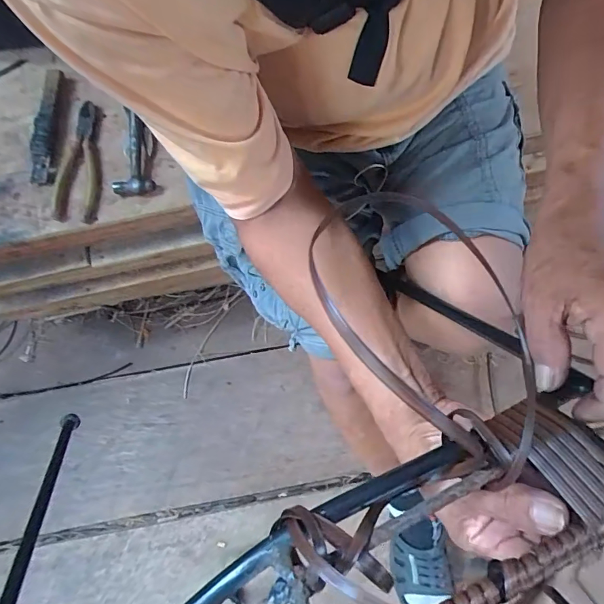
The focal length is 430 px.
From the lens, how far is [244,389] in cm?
82.1

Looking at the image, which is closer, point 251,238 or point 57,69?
point 251,238

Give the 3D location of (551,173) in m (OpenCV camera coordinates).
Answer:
(0.170, -0.088, 0.290)

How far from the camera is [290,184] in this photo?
353mm

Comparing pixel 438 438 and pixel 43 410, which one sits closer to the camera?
pixel 438 438

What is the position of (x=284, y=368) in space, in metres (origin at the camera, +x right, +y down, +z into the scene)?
(-0.036, 0.132, 0.844)

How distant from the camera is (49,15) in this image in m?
0.216

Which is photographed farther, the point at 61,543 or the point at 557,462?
the point at 61,543

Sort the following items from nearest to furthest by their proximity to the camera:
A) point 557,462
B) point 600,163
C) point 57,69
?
point 557,462 → point 600,163 → point 57,69

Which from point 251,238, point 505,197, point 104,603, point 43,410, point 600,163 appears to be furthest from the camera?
point 43,410

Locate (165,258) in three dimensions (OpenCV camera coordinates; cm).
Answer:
(-21.3, -6.7, 66.4)

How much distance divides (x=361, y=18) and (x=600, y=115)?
7.10 inches

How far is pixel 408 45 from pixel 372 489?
0.330 m

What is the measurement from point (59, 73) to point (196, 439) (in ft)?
2.042

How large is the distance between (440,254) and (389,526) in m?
0.269

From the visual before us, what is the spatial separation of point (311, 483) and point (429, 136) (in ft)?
2.069

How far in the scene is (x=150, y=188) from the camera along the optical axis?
572 millimetres

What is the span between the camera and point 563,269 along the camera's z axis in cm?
25.2

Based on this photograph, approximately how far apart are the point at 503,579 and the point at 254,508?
0.649m

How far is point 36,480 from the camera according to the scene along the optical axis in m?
0.818

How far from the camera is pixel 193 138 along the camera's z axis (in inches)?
11.35

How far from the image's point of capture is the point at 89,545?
2.521 feet

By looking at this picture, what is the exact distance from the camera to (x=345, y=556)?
0.217 meters
